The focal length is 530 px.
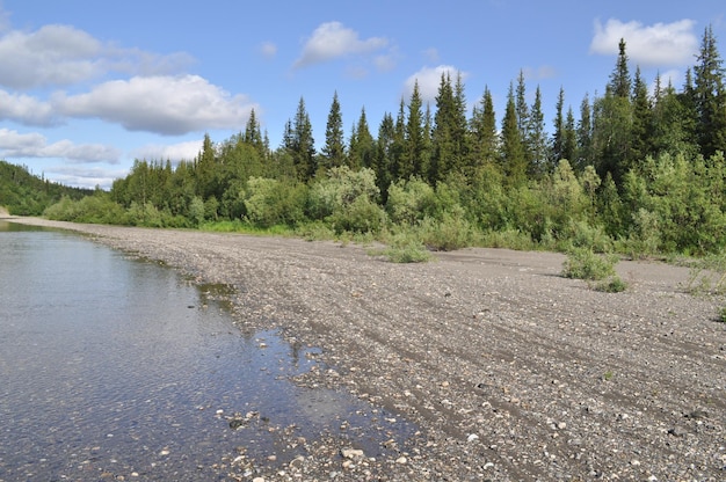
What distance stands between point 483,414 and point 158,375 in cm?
604

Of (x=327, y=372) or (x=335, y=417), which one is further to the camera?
(x=327, y=372)

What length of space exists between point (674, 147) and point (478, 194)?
67.2 feet

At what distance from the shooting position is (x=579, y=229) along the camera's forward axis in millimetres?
34906

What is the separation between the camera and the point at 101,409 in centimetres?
821

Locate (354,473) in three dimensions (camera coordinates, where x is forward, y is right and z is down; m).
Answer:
(6.01, -0.10, 2.64)

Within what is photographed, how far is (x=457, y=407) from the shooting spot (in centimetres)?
789

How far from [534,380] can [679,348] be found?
403 cm

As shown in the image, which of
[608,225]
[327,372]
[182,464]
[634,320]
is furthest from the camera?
[608,225]

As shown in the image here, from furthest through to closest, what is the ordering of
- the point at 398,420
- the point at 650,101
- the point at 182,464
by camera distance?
the point at 650,101 → the point at 398,420 → the point at 182,464

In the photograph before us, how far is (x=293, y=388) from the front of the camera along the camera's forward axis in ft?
29.9

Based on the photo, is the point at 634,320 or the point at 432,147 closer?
the point at 634,320

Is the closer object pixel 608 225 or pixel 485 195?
pixel 608 225

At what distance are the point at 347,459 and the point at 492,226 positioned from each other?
3963 cm

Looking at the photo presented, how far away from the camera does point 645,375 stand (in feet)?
29.8

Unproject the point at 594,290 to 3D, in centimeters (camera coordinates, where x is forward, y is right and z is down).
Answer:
(1855, 810, 173)

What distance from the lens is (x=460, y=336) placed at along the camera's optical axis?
12.2m

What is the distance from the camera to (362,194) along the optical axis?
6025 centimetres

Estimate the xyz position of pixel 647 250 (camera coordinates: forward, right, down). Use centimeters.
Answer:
(3031, 1629, 56)

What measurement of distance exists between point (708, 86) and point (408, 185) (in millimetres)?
33360

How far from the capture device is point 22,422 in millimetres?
7680

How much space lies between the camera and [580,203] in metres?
38.6

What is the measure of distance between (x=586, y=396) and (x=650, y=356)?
3.00m
